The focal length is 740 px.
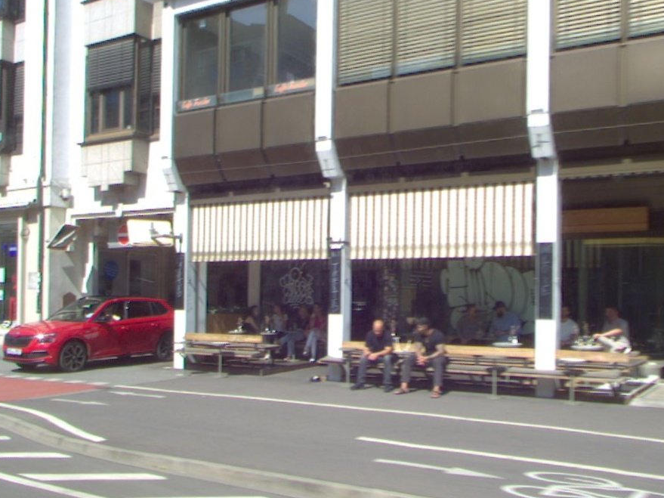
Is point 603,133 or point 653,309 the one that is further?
point 653,309

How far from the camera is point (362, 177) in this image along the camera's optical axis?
14203 millimetres

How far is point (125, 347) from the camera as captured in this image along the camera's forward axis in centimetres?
1667

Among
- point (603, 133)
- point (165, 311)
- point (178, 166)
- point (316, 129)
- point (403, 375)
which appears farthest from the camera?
point (165, 311)

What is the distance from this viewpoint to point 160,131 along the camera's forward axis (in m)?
17.3

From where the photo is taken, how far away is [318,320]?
17.1m

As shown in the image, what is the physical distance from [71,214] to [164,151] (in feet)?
13.2

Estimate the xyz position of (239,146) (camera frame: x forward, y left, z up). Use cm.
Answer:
(1484, 183, 195)

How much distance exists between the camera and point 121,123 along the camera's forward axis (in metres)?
17.2

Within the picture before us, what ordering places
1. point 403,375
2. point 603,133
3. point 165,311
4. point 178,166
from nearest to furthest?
point 603,133
point 403,375
point 178,166
point 165,311

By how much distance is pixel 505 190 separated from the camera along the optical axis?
40.9 feet

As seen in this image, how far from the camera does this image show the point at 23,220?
18475 millimetres

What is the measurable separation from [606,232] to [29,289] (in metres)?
13.5

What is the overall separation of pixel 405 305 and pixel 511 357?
380 cm

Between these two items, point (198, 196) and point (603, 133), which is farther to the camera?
point (198, 196)

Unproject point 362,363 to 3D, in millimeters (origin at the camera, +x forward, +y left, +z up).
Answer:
(12796, -526, -1922)

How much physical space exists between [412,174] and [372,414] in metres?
5.26

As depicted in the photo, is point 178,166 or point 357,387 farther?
point 178,166

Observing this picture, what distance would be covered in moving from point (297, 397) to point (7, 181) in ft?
37.4

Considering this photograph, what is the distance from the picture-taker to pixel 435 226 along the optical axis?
42.9 ft

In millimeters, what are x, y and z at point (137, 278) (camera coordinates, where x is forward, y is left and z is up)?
(20523, 5364, -790)

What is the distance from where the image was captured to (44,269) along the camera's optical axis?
18104 mm

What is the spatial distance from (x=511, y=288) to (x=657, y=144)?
456 cm
